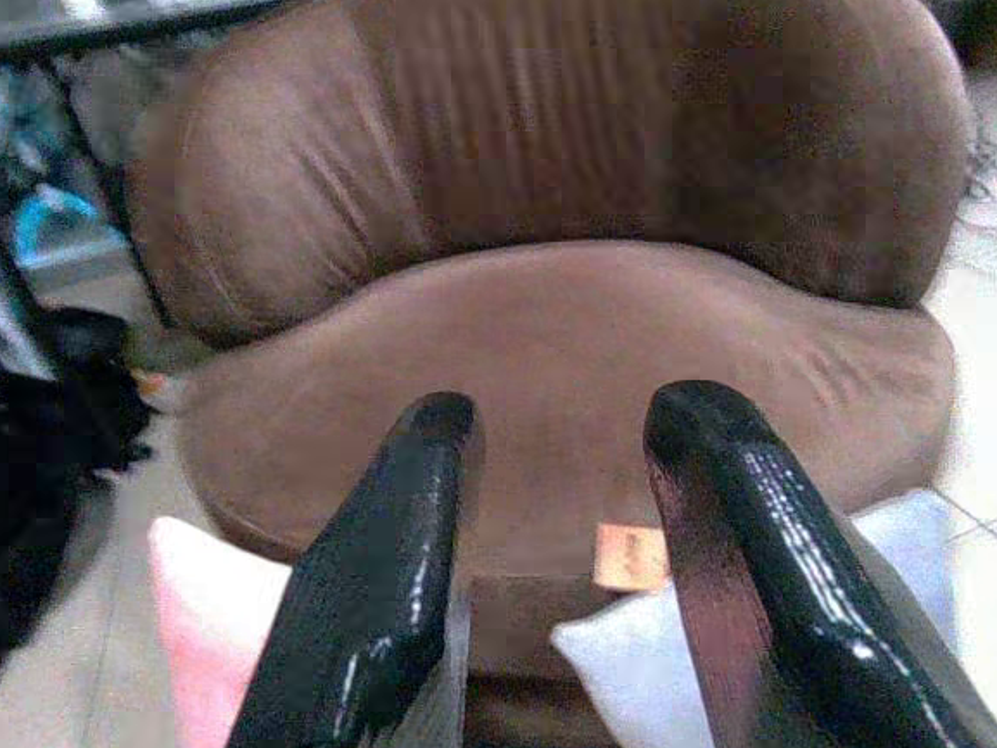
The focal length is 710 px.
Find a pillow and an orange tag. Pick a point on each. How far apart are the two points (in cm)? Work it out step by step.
Pillow: at (216, 593), depth ≈ 51.9 cm
Orange tag: at (631, 555), depth ≈ 49.5 cm
Difference across the image ≈ 30.3 cm
Depth difference = 51.9 − 49.5 = 2.4 cm
Total distance = √(difference across the image² + depth difference²) = √(30.3² + 2.4²) = 30.4 cm
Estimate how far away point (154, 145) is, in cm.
74.8
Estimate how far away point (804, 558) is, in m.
0.061
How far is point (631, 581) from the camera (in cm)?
48.9
